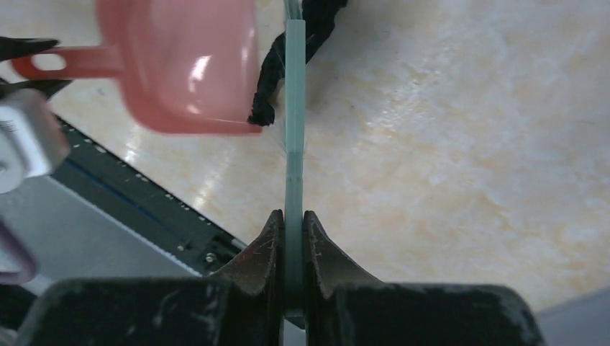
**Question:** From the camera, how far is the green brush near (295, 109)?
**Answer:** 139mm

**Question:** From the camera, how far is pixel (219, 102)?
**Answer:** 313mm

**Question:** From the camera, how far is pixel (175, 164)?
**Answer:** 381mm

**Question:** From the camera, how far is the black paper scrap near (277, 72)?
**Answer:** 276mm

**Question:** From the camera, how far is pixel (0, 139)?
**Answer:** 145mm

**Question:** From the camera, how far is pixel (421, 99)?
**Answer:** 260mm

